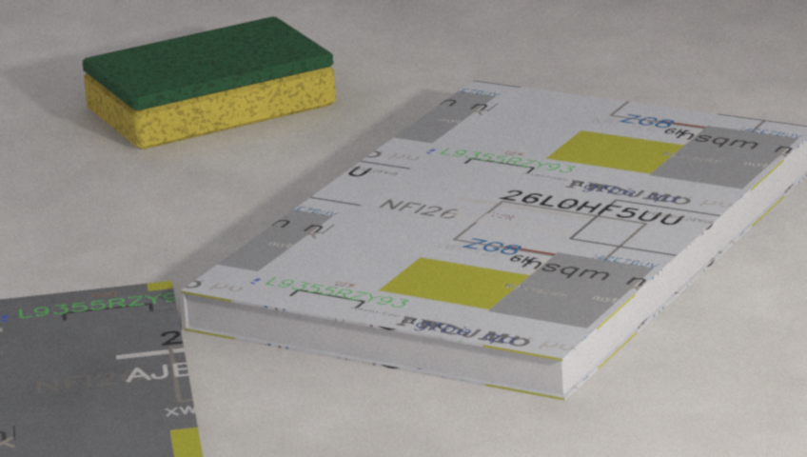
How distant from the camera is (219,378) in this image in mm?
1200

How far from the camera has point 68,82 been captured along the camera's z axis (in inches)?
58.78

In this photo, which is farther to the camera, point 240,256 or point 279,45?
point 279,45

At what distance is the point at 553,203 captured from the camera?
50.74 inches

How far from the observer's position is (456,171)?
1.324 metres

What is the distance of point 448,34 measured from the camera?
1.520 metres

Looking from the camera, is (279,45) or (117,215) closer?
(117,215)

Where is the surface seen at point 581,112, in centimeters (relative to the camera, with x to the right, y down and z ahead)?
(7.4, -4.8, 137.5)

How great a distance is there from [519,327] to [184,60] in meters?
0.307

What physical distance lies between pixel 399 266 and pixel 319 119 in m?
0.202

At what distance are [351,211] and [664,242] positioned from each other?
0.416 feet

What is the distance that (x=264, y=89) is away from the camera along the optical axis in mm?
1426

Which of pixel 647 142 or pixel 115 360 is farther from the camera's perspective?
pixel 647 142

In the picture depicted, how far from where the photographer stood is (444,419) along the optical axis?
1.159m

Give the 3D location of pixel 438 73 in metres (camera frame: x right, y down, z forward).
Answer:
(0.015, -0.068, 1.475)

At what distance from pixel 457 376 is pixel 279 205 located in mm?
184

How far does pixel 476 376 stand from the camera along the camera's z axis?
1184 mm
